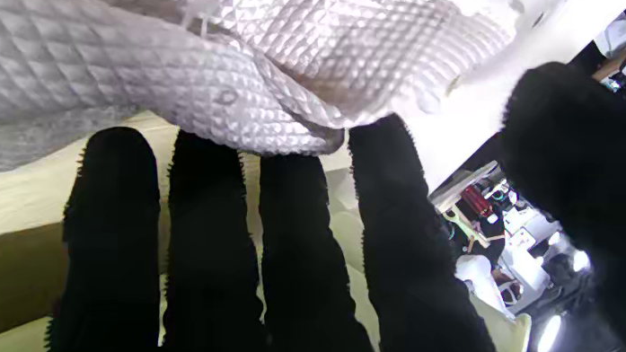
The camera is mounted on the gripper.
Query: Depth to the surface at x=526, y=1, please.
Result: about 43.3 centimetres
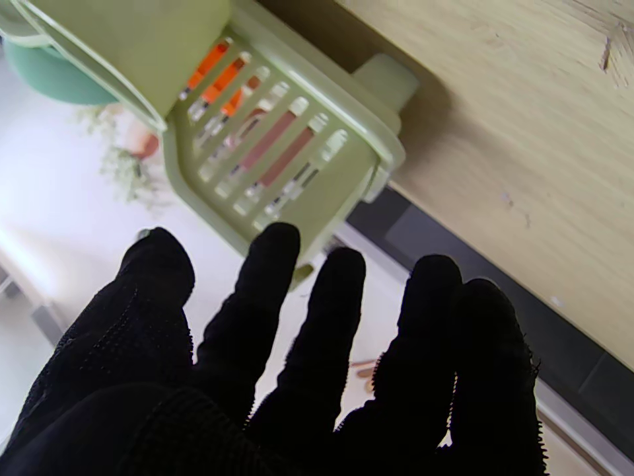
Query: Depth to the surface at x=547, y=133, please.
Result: about 24.7 centimetres
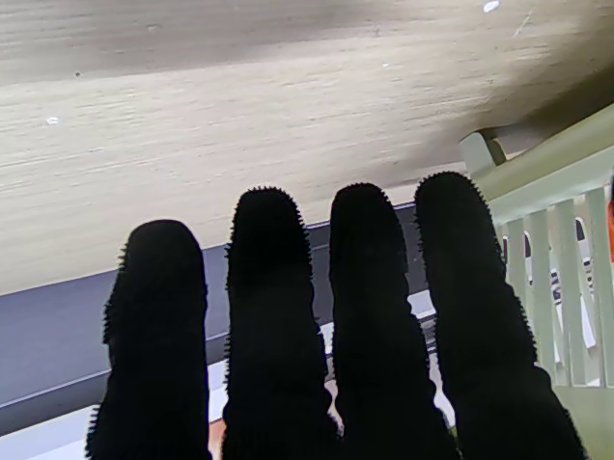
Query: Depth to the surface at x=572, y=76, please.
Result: about 27.2 centimetres
